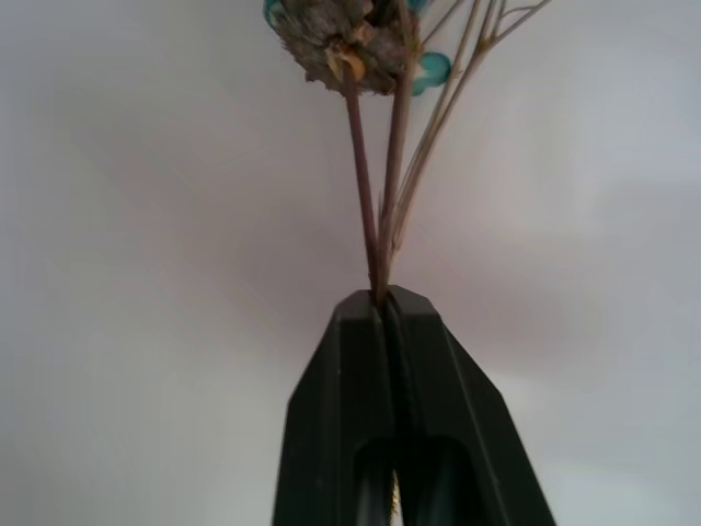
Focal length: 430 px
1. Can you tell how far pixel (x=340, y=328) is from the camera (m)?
Approx. 0.075 metres
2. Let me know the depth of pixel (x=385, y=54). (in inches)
Approx. 3.6 inches
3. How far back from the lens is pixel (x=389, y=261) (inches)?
Approx. 3.7 inches
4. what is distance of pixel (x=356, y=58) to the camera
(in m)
Approx. 0.093 metres
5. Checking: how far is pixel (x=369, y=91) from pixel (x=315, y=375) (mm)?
Approx. 67 millimetres
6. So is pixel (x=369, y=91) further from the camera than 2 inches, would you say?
Yes
